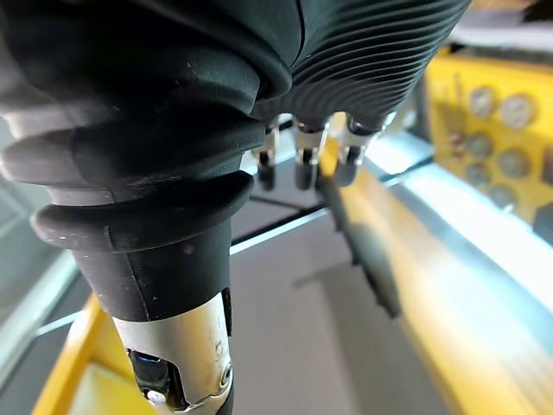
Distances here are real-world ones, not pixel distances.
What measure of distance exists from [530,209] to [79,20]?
1.006 meters

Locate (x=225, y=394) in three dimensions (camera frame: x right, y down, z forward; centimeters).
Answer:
(-1.5, 5.8, 8.6)

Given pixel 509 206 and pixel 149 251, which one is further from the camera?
pixel 509 206

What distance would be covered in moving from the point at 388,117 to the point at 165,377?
0.449 ft

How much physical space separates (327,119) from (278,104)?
0.035 m

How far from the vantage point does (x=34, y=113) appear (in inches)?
1.84

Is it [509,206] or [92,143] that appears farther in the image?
[509,206]

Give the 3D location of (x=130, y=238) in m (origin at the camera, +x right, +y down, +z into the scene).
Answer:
(-0.028, 0.004, 0.052)

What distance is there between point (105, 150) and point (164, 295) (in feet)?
0.118

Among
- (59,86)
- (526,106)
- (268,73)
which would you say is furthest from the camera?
(526,106)

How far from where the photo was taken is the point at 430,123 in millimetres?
973

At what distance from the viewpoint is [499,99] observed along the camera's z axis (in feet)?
2.213

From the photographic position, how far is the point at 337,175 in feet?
0.634

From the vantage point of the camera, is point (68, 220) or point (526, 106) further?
point (526, 106)

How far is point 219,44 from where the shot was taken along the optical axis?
0.053m

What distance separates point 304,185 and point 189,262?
0.157 metres

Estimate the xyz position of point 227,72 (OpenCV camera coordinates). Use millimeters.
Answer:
(-9, -31, 56)

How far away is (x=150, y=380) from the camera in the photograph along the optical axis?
7.4 centimetres

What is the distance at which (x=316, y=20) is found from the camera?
6.5 cm

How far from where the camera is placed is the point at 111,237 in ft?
0.171

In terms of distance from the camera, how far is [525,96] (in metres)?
0.602

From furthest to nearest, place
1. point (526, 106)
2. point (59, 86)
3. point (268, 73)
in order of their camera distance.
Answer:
point (526, 106), point (268, 73), point (59, 86)

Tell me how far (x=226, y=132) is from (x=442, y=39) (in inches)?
2.96
